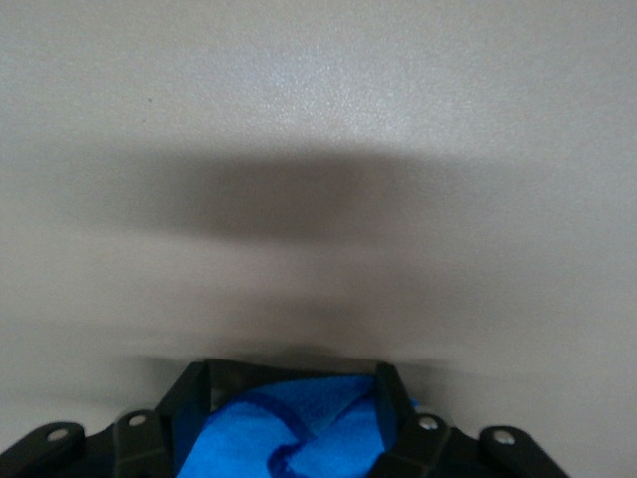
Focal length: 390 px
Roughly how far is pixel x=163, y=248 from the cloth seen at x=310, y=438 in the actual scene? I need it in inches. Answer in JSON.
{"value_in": 3.7}

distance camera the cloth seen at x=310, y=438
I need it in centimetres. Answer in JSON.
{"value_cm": 15.1}

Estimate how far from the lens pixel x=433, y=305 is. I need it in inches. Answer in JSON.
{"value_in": 5.7}

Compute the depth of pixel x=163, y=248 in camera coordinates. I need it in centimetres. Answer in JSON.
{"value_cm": 14.3}

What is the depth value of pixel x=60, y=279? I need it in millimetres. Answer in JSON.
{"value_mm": 147}

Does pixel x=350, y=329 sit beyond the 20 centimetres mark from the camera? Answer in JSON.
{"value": false}

